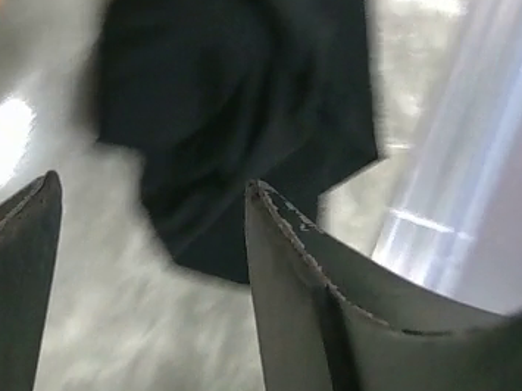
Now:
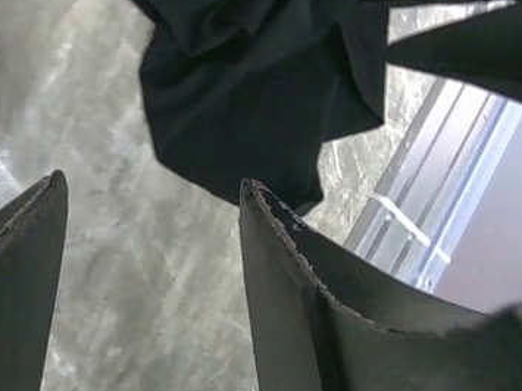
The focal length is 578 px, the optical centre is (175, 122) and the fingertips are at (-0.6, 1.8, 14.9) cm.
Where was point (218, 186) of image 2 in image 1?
[235, 274]
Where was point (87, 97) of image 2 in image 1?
[88, 246]
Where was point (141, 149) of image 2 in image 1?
[156, 262]
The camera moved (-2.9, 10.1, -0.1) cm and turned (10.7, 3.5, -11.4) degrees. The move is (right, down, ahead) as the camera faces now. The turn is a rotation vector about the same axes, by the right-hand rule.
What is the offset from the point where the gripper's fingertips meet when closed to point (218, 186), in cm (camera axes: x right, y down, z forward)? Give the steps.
In image 1: (235, 274)
Lens distortion: small
Corrected for the turn = (235, 274) rotated by (-10.7, -3.5, 11.4) degrees = (158, 402)
Shift in y = 402 − 186 = 216 px
Pixels from centre = 402 − 122 = 280 px
Depth = (focal length × move down − pixels from centre × move ahead) ÷ shift = (578 × 10.1 − 280 × (-0.1)) ÷ 216 = (5837.8 − (-28)) ÷ 216 = 5865.8 ÷ 216 = 27.2 cm
Right of the camera = (x − centre x) × depth ÷ focal length = (218 − 175) × 27.2 ÷ 578 = 2.0 cm
Down from the camera = (y − centre y) × depth ÷ focal length = (186 − 122) × 27.2 ÷ 578 = 3.0 cm
From the fingertips = (right, down, depth) − fingertips = (2.0, 3.0, 27.2) − (-0.6, 1.8, 14.9) = (2.6, 1.2, 12.3) cm
If I closed now, would that point be between the fingertips? no
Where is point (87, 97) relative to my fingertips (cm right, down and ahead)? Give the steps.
In image 1: (88, 246)
Lens distortion: small
Corrected for the turn = (88, 246) rotated by (-10.7, -3.5, 11.4) degrees = (10, 341)
Shift in y = 341 − 97 = 244 px
Pixels from centre = 341 − 122 = 219 px
Depth = (focal length × move down − pixels from centre × move ahead) ÷ shift = (578 × 10.1 − 219 × (-0.1)) ÷ 244 = (5837.8 − (-21.9)) ÷ 244 = 5859.7 ÷ 244 = 24.0 cm
Right of the camera = (x − centre x) × depth ÷ focal length = (87 − 175) × 24.0 ÷ 578 = -3.7 cm
Down from the camera = (y − centre y) × depth ÷ focal length = (97 − 122) × 24.0 ÷ 578 = -1.0 cm
From the fingertips = (right, down, depth) − fingertips = (-3.7, -1.0, 24.0) − (-0.6, 1.8, 14.9) = (-3.1, -2.8, 9.1) cm
If I closed now, would that point be between the fingertips? no
